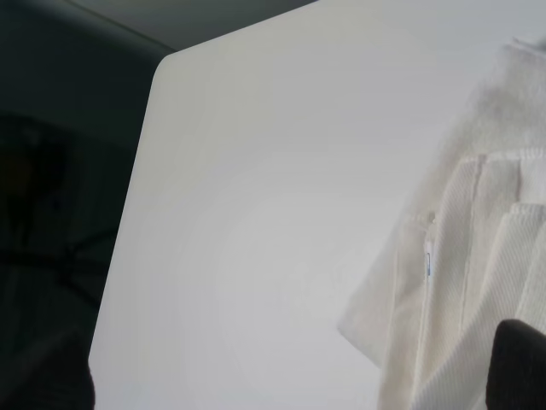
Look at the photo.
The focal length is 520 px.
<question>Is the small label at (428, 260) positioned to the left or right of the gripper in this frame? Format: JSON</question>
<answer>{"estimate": "right"}</answer>
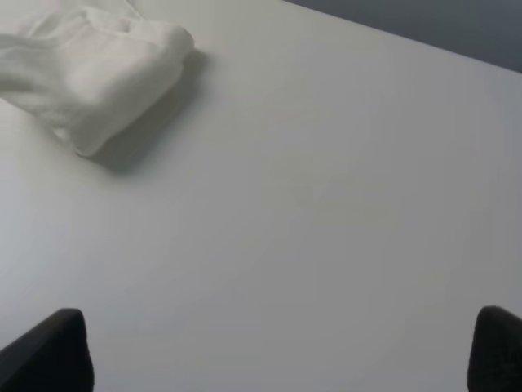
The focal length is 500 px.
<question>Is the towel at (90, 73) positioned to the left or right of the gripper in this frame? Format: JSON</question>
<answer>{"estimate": "left"}</answer>
